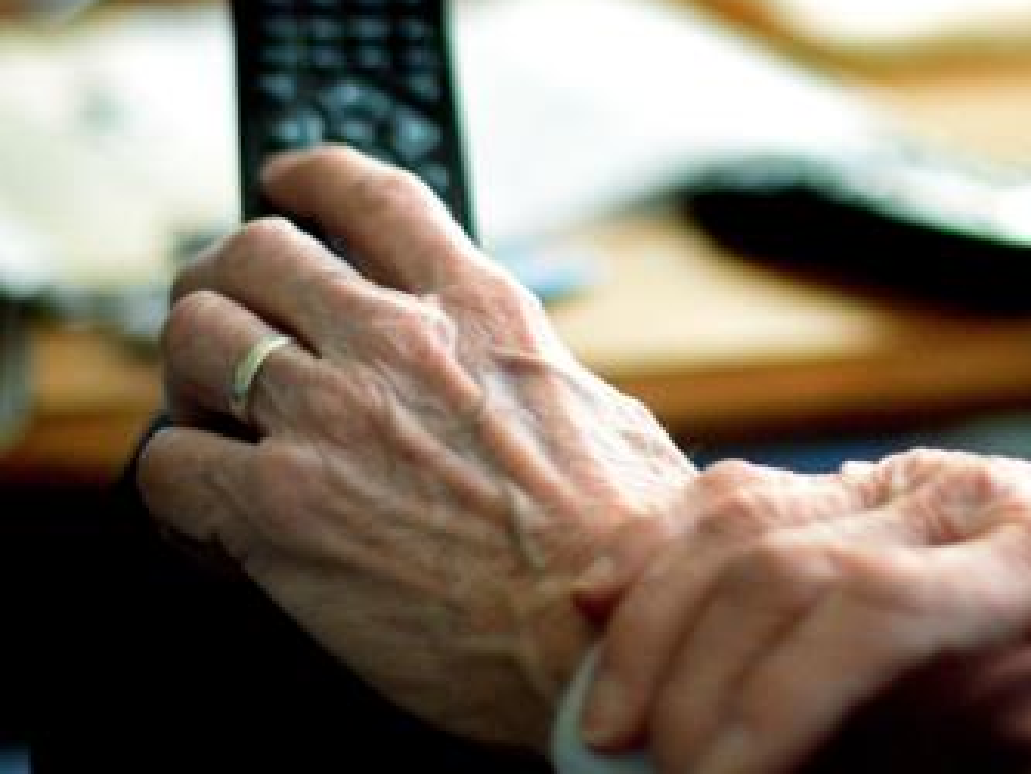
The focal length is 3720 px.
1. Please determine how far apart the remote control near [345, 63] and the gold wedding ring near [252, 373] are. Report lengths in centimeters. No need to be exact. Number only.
12
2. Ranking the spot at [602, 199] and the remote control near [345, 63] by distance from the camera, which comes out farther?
spot at [602, 199]
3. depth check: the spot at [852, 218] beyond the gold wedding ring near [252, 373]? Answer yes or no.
yes
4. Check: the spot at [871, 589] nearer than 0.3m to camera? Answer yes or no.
no
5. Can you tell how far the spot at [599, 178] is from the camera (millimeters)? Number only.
1188
